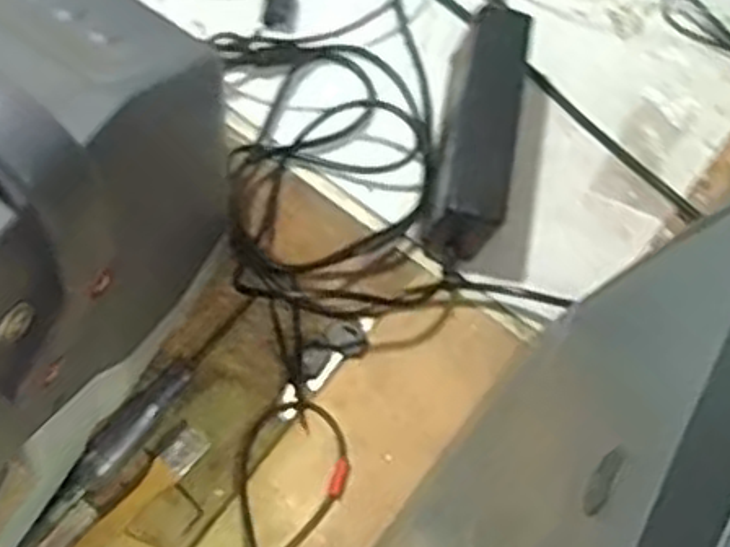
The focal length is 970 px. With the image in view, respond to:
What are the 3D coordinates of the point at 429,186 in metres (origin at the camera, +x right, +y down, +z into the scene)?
(0.044, -0.062, 0.717)

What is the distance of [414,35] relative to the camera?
2.560 ft

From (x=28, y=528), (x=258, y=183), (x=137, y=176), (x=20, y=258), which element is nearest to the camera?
(x=20, y=258)

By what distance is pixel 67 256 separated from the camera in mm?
445

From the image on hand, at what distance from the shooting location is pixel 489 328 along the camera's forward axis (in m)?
0.701

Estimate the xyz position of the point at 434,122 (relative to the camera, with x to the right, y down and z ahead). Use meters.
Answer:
(0.050, -0.113, 0.748)

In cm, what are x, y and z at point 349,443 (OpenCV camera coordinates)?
(-1.1, 11.3, 65.4)

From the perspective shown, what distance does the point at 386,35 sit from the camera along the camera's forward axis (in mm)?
777

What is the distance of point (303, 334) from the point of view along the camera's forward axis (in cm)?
67.8

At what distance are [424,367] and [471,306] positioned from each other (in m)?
0.059

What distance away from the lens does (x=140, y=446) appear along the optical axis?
0.622m

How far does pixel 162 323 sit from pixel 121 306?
0.269 ft

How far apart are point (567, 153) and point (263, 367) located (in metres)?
0.285

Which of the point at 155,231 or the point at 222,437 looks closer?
the point at 155,231

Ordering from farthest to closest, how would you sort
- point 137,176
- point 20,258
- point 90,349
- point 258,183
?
point 258,183 → point 90,349 → point 137,176 → point 20,258

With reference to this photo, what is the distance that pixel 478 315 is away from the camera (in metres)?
0.705

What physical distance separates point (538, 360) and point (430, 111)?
0.249 meters

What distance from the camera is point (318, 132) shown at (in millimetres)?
726

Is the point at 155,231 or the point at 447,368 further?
the point at 447,368

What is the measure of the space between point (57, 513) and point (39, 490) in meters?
0.034

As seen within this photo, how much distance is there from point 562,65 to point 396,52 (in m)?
0.127

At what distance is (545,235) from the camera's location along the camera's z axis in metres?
0.733

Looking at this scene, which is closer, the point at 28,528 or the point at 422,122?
the point at 28,528
